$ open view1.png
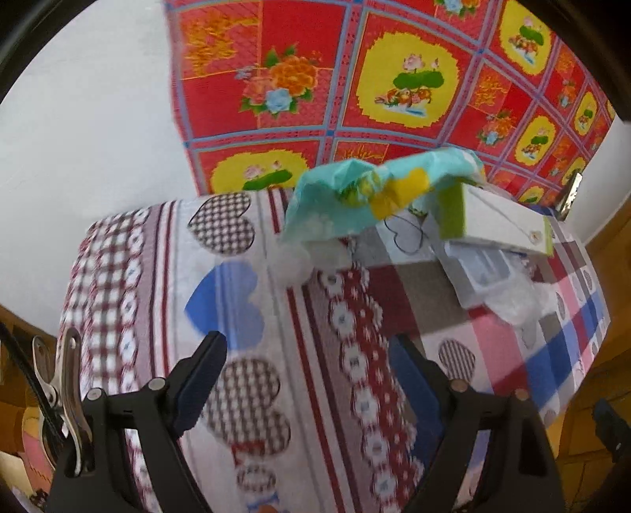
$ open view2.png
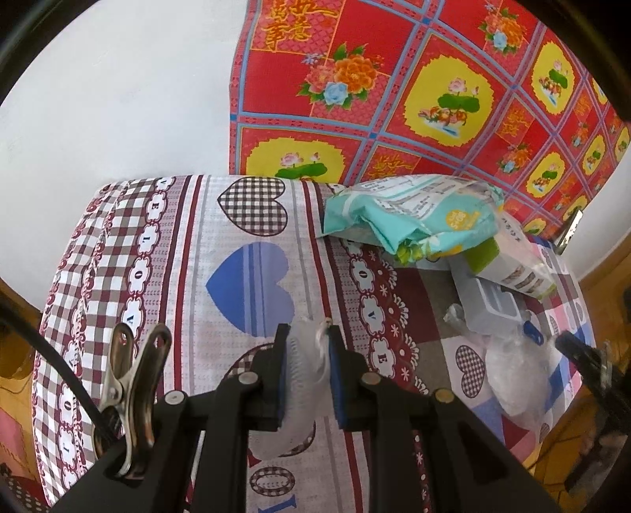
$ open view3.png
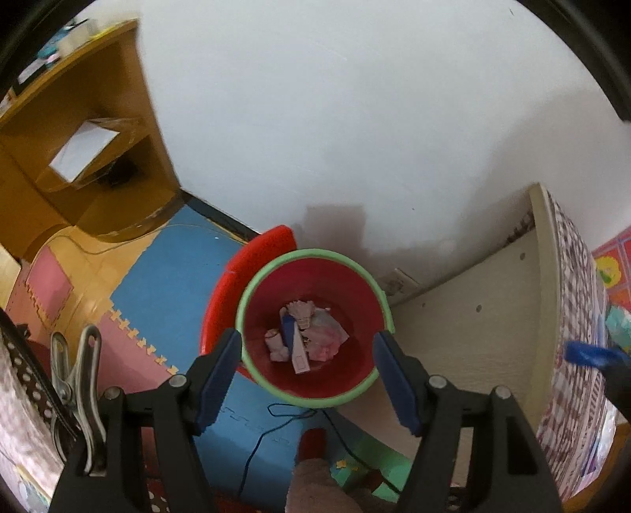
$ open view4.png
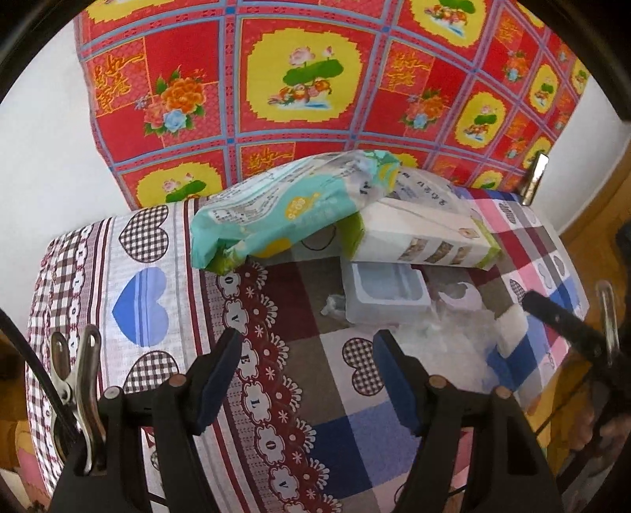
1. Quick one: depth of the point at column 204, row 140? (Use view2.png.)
That's 21.2 centimetres.
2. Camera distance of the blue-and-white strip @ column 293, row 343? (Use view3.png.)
I'd estimate 51.3 centimetres.
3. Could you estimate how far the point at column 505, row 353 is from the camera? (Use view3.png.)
The depth is 20.8 centimetres.
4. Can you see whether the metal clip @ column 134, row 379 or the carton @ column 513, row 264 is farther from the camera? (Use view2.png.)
The carton is farther.
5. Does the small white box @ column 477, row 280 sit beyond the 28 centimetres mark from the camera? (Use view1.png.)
no
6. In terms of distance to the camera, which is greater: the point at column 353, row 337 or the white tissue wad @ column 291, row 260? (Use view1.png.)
The white tissue wad @ column 291, row 260 is deeper.
